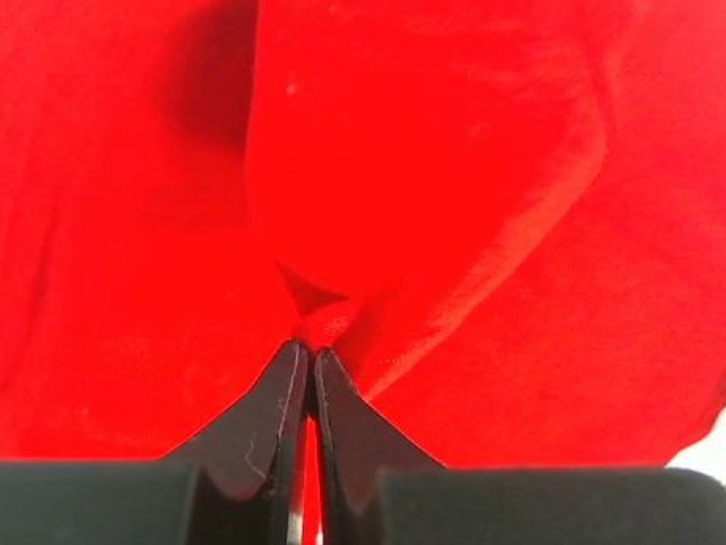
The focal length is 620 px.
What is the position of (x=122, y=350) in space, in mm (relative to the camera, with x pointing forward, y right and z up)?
(224, -90, -29)

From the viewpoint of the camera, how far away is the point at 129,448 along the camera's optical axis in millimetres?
254

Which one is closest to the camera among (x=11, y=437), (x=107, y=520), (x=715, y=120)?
(x=107, y=520)

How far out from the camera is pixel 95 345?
8.56 inches

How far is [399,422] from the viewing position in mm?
345

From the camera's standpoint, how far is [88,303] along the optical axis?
20.7 centimetres

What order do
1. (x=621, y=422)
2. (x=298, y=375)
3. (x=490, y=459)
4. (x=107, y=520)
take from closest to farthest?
(x=107, y=520)
(x=298, y=375)
(x=490, y=459)
(x=621, y=422)

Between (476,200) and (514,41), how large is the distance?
0.176ft

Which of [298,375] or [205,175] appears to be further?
[205,175]

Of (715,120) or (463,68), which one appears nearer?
(463,68)

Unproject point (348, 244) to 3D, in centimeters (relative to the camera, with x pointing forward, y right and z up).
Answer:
(20.0, -0.5, 0.9)

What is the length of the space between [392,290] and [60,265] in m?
0.109

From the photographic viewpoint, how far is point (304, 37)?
0.178 meters

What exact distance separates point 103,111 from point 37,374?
0.100 meters

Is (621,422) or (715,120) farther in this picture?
(621,422)

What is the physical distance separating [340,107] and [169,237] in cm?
7.3

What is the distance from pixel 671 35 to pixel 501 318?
149mm

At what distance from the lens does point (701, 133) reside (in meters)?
0.311

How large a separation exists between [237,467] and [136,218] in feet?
0.471

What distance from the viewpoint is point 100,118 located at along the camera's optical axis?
0.174 m

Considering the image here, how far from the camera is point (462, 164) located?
0.213 metres

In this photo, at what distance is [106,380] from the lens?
228 mm

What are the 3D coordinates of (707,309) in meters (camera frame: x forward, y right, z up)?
(0.434, 0.232, -0.025)
